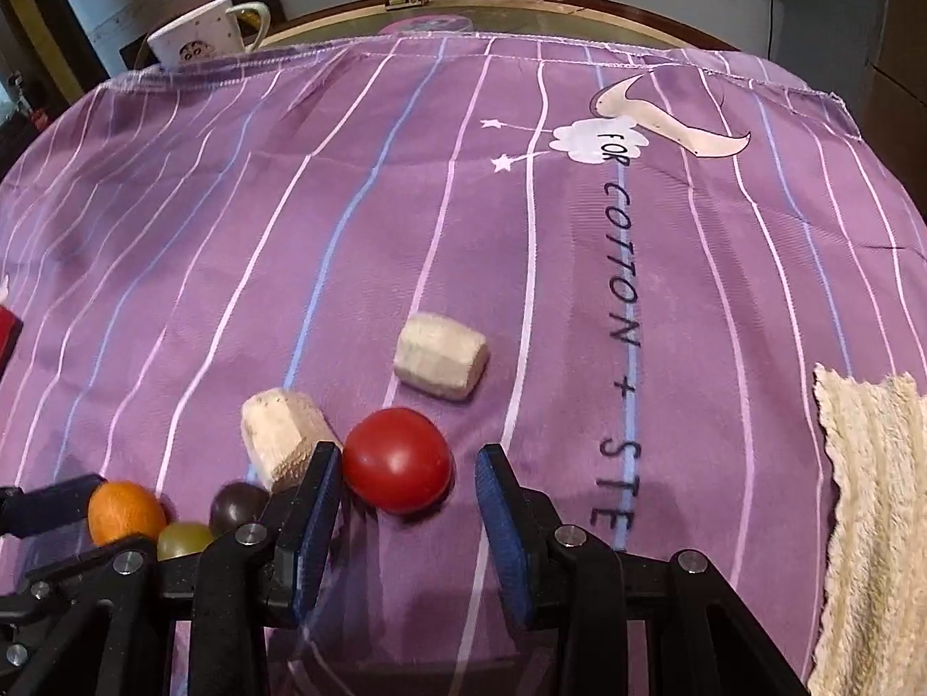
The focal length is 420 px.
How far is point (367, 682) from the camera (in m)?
0.099
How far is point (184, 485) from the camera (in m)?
0.147
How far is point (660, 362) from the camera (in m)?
0.133
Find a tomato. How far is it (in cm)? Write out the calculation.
Pixel: (398, 464)
Opposite edges: (359, 423), (436, 501)
Span in pixels = √((436 - 359)² + (501 - 423)²) = 110 px
True span ≈ 3.3 cm
Distance from the camera = focal length × true span / span in pixels = 420 × 3.3 / 110 = 12.6 cm
